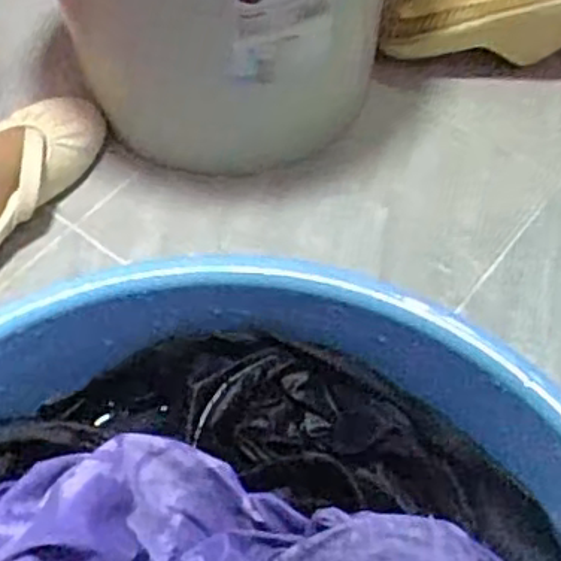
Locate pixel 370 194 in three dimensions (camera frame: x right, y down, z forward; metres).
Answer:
(0.083, -0.079, 0.795)

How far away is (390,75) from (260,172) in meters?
0.186

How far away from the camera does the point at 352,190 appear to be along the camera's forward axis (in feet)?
2.608

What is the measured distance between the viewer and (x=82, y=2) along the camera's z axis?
71.3 cm

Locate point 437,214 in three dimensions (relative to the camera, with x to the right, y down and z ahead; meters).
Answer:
(0.142, -0.060, 0.780)

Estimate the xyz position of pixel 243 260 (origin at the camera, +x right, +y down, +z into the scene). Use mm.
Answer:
(-22, -12, 520)

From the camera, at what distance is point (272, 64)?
25.66 inches

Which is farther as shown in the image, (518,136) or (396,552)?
(518,136)

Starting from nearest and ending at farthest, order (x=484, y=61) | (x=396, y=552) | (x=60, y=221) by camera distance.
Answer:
(x=396, y=552) < (x=60, y=221) < (x=484, y=61)

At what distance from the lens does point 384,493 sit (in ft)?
1.727

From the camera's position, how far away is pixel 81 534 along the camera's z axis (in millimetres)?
422

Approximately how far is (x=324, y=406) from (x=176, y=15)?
1.142ft

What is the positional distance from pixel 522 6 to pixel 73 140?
43.4 centimetres

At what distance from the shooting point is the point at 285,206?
793 millimetres

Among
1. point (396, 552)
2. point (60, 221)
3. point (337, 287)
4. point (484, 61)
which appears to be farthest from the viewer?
point (484, 61)

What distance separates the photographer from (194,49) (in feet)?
2.384

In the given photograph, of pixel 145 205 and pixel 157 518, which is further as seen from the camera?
pixel 145 205

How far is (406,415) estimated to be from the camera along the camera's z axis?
531 mm

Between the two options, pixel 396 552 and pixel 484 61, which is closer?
pixel 396 552

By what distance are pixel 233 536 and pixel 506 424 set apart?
168 mm

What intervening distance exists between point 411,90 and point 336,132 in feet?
0.440

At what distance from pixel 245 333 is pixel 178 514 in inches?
4.45

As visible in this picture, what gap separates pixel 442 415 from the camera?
0.527 meters
